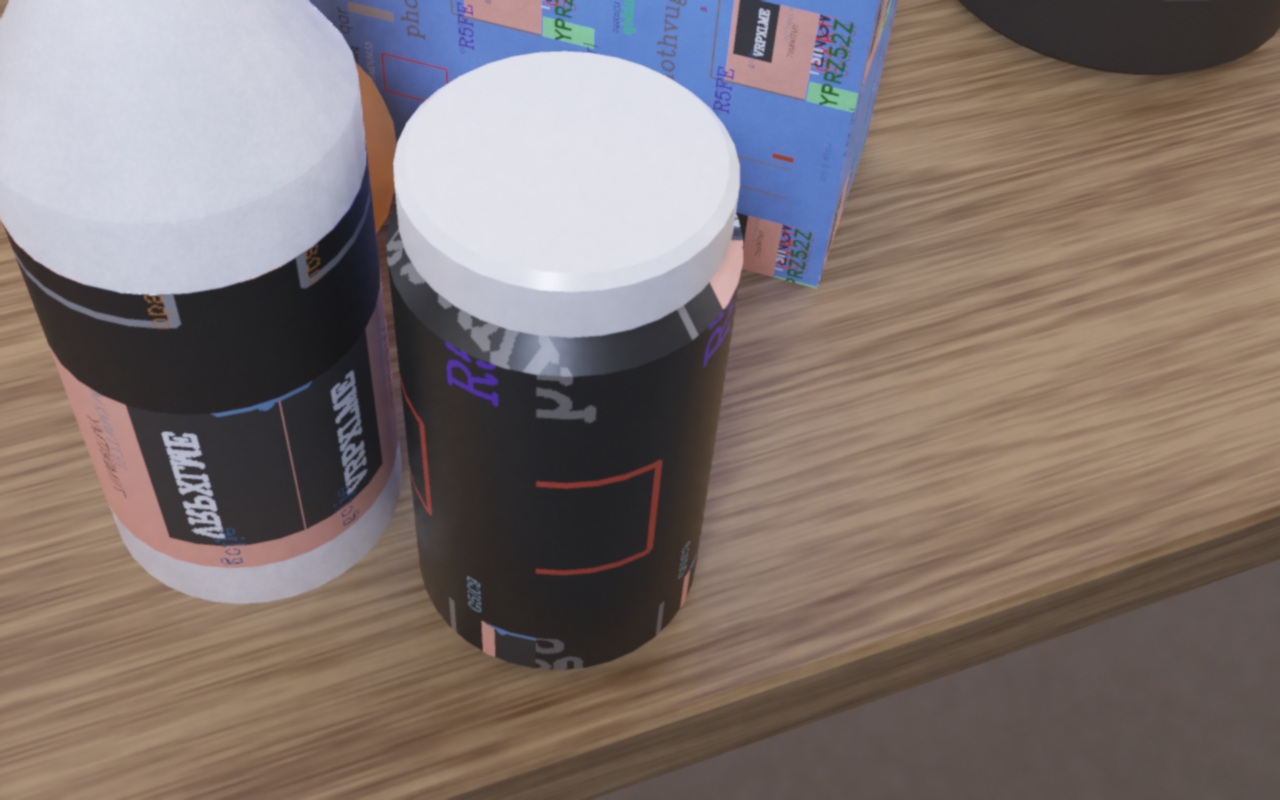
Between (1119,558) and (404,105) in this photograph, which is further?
(404,105)

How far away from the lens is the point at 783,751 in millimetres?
1070

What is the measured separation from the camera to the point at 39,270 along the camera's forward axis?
27.1cm

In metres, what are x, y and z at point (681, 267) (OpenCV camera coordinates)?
(0.007, -0.021, 0.249)

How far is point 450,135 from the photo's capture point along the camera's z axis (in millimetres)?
261

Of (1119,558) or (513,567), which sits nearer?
(513,567)

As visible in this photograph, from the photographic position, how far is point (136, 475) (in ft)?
1.03

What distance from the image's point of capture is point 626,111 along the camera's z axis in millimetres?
267

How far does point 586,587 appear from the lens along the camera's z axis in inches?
12.12

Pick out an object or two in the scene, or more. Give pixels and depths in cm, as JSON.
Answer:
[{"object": "jar", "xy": [562, 348], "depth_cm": 25.5}]

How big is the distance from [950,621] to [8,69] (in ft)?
0.75

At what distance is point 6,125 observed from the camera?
0.25 m

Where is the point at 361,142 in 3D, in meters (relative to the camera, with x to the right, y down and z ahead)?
(-0.051, -0.047, 0.283)

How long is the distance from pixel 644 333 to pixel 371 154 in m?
0.14

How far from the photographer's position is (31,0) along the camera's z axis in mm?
246

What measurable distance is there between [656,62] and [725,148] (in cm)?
11.9

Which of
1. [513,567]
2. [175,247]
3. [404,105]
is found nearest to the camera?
[175,247]

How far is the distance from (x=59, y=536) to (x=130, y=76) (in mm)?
147
